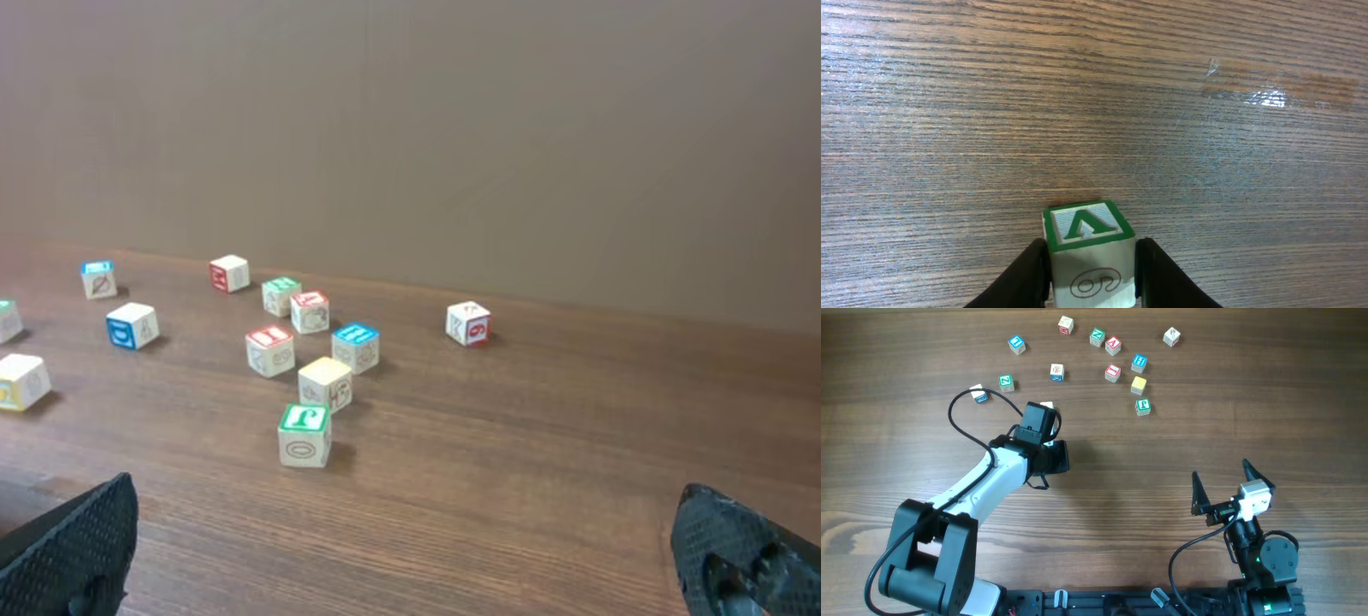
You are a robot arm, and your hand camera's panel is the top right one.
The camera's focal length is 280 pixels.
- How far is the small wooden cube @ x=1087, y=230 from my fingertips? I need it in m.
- 0.008 m
